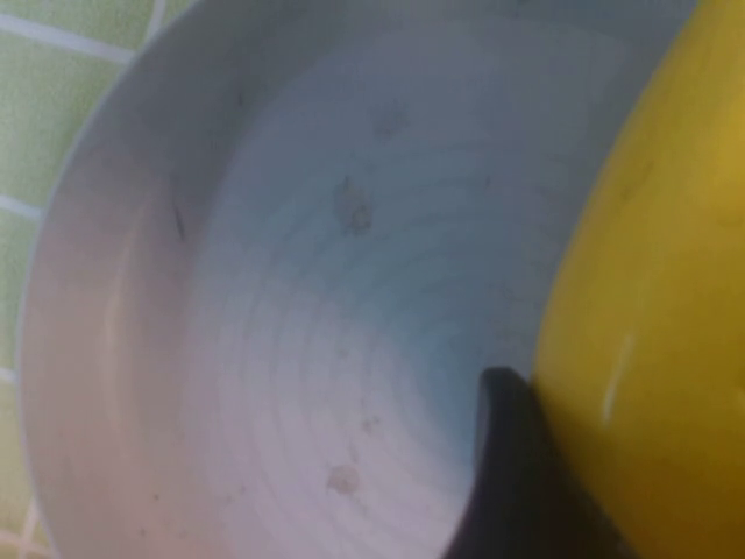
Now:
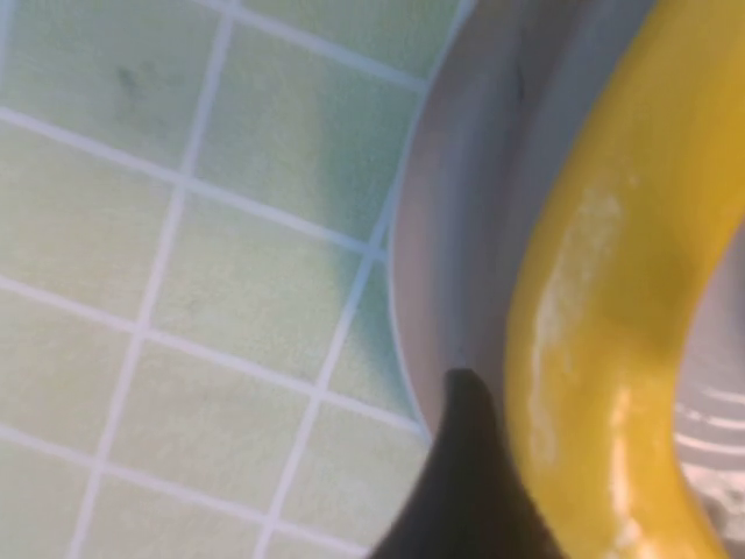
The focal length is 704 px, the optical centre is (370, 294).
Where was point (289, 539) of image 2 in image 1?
out of view
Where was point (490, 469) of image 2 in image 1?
on the gripper
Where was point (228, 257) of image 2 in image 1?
out of view
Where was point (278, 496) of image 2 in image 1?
out of view
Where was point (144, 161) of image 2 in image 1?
out of view
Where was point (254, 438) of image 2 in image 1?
out of view
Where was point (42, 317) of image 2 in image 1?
out of view
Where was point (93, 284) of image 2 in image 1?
out of view
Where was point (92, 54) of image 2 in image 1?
out of view
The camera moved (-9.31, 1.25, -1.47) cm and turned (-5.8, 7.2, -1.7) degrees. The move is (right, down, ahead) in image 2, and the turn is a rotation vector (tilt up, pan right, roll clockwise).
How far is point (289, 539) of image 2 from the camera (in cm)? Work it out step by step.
Same point in image 1: out of view, so can't triangulate
Depth by eye: about 20.9 cm
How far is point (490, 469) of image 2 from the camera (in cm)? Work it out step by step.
Same point in image 1: it moves with the camera, so can't triangulate
Depth by eye: about 8.3 cm
